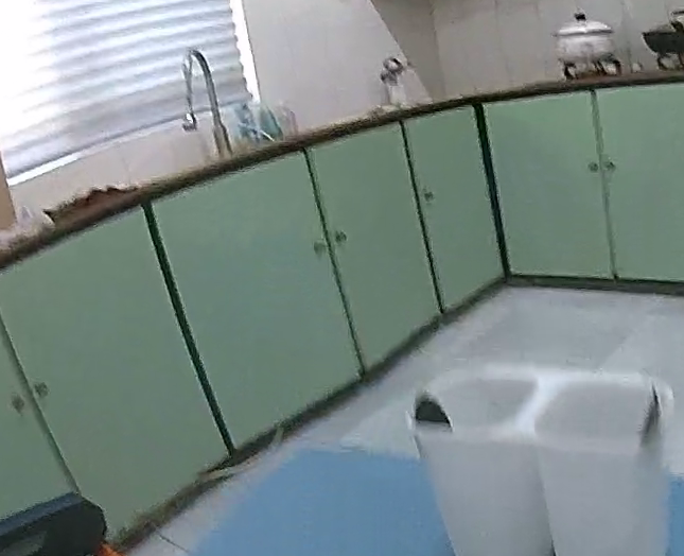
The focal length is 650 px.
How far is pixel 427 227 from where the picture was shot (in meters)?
2.19

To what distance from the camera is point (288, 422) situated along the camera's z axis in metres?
1.85

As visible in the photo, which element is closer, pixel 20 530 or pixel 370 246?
pixel 20 530

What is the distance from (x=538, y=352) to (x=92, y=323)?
1.26m

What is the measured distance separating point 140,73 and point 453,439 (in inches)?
80.97

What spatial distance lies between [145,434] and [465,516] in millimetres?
1302

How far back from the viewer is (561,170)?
2216 mm

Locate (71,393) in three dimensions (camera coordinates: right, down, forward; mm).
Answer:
(-634, 225, 1399)

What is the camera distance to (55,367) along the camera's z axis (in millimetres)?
1375

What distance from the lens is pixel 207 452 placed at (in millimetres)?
1638

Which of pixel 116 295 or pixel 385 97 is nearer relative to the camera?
pixel 116 295

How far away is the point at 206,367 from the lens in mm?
1638

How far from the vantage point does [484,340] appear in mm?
2094

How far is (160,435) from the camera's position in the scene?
1547 mm

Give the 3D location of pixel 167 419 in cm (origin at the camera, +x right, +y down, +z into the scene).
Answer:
(-44.7, 32.7, 156.5)

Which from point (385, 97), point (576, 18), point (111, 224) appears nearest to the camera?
point (111, 224)

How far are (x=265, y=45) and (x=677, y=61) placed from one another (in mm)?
1498

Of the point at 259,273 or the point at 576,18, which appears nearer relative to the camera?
the point at 259,273

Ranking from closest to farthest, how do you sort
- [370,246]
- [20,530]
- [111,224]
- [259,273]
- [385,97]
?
1. [20,530]
2. [111,224]
3. [259,273]
4. [370,246]
5. [385,97]

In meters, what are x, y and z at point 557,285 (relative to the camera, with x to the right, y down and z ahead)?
(0.820, 0.019, 2.409)

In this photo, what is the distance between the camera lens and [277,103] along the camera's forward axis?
2441 mm

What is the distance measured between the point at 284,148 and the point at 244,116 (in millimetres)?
627

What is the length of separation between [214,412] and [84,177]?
887 millimetres
